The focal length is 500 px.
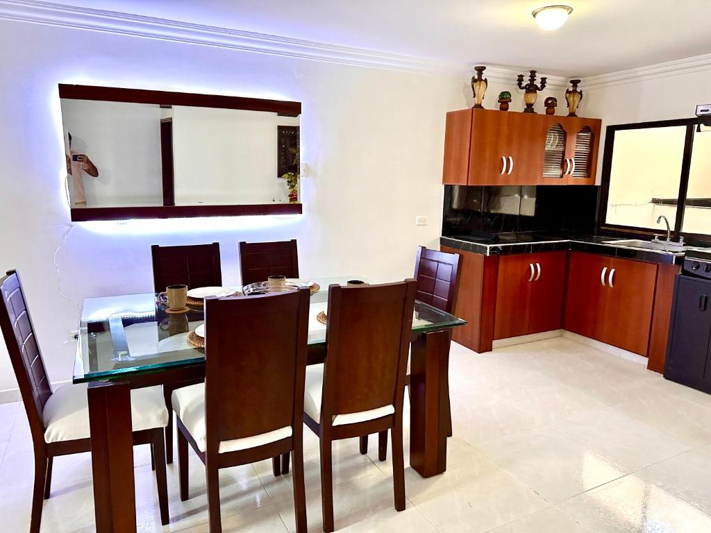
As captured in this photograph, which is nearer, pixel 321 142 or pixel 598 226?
pixel 321 142

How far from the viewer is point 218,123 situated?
11.2 feet

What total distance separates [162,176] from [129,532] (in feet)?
7.17

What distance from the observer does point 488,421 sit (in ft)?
9.81

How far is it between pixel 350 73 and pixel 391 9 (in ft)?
3.35

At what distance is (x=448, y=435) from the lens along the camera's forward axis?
277cm

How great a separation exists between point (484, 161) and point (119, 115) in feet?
8.90

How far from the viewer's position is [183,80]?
3.30 m

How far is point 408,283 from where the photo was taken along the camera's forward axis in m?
1.98

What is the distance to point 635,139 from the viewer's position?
4.48 meters

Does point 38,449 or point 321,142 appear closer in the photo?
point 38,449

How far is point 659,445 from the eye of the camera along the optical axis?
2738 mm

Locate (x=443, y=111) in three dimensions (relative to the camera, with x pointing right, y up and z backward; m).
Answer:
(0.75, 1.32, -4.27)

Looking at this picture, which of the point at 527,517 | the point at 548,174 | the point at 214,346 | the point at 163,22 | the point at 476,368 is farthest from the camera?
the point at 548,174

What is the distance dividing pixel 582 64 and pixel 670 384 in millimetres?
2589

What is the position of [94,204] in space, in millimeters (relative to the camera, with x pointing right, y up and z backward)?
(-1635, 389, -3129)

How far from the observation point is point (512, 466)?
2.53m

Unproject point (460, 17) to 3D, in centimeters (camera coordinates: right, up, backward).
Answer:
(62, 148, -297)

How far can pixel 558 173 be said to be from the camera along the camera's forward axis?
4527 millimetres

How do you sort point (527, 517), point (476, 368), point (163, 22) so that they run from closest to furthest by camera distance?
1. point (527, 517)
2. point (163, 22)
3. point (476, 368)

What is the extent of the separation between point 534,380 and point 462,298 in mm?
925

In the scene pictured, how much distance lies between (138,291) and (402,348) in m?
2.13

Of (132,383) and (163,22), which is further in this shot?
(163,22)
